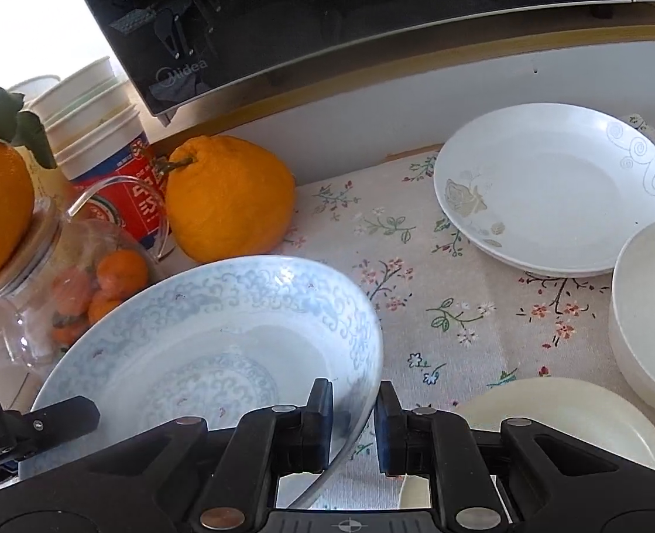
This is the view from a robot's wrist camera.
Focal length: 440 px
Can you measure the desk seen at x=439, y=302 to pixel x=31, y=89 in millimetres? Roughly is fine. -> 389
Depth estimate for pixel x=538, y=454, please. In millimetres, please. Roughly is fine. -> 70
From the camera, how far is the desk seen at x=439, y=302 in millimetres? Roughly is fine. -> 263
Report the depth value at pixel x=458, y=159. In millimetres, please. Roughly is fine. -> 312
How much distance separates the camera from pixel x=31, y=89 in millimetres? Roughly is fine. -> 307
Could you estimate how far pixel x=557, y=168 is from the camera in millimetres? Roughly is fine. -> 302
